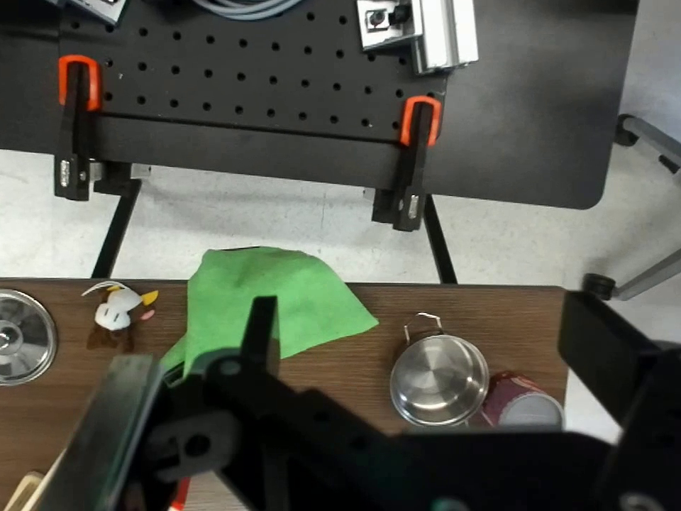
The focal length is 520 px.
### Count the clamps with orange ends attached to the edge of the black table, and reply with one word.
Two

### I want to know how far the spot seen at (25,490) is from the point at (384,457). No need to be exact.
about 598 millimeters

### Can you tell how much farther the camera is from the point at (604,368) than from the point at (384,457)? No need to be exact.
about 59 millimeters

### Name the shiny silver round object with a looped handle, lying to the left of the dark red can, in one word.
Pot

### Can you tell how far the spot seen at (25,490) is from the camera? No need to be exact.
about 531 millimeters

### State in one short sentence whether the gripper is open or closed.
The gripper is open.

